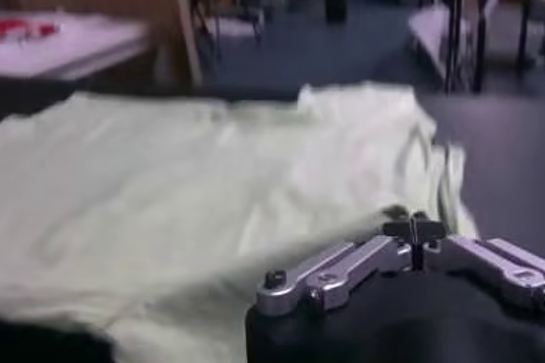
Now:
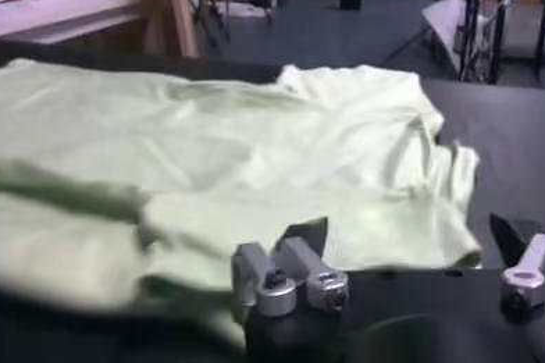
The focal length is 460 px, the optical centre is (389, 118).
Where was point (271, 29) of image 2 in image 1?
[261, 45]
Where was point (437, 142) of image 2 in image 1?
[433, 144]
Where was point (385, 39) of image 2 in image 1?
[372, 50]
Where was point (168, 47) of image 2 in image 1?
[179, 72]
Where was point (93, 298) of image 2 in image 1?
[210, 265]
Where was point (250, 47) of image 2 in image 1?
[242, 65]
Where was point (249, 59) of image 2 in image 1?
[241, 76]
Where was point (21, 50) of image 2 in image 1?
[71, 86]
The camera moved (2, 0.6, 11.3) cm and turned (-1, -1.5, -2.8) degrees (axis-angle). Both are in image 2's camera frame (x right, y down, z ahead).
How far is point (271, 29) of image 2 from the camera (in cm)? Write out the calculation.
In image 1: (261, 45)
Lens distortion: small
Without the rotation = (261, 45) rotated by (1, 1.5, 2.8) degrees = (277, 31)
Disparity in x = 277 − 271 = 6 px, too small to triangulate
Estimated depth ≈ 406.8 cm
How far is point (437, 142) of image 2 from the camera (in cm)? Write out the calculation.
In image 1: (433, 144)
Lens distortion: small
Without the rotation = (433, 144) rotated by (1, 1.5, 2.8) degrees = (444, 138)
Disparity in x = 444 − 437 = 7 px, too small to triangulate
Estimated depth ≈ 42.6 cm
